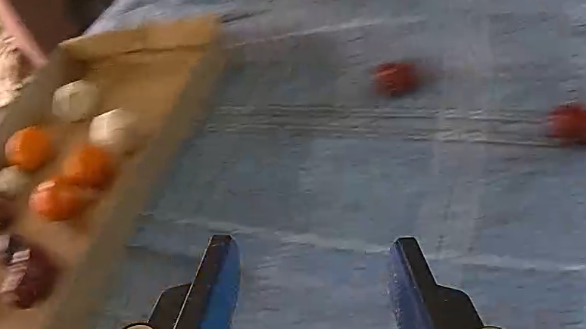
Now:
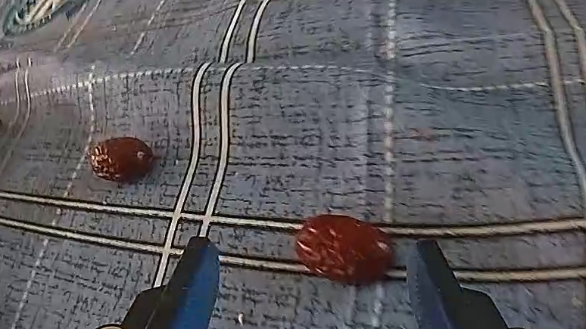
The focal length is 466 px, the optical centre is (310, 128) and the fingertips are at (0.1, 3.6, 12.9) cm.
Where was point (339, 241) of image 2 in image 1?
[581, 120]
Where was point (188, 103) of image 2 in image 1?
[442, 45]
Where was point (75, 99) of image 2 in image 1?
[327, 40]
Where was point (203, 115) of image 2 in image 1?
[461, 51]
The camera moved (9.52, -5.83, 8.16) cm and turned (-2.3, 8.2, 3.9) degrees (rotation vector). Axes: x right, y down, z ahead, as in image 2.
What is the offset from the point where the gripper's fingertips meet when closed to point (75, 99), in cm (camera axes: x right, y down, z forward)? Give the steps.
In image 1: (327, 40)
Lens distortion: too large to triangulate
Estimated depth ≈ 23.3 cm
Right of the camera ≈ -12.9 cm
Down from the camera ≈ -1.6 cm
Offset = (right, down, depth) − fingertips = (-12.9, -1.6, 23.3) − (0.1, 3.6, 12.9) = (-13.0, -5.2, 10.4) cm
Between the fingers? no
